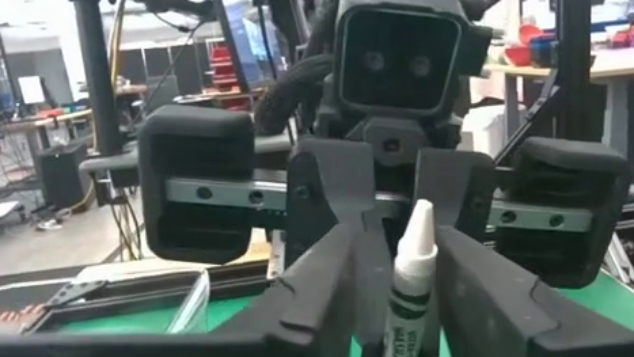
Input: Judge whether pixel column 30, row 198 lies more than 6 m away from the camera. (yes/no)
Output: No
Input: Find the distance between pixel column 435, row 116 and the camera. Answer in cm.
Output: Depth: 18.2 cm.
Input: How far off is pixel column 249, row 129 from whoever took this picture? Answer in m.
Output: It's roughly 0.172 m from the lens.
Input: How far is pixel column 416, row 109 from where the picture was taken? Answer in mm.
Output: That's 183 mm.
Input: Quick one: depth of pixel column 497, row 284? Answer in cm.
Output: The camera is 7.2 cm from pixel column 497, row 284.
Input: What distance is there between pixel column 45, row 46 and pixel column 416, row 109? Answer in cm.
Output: Approximately 541.2 cm.
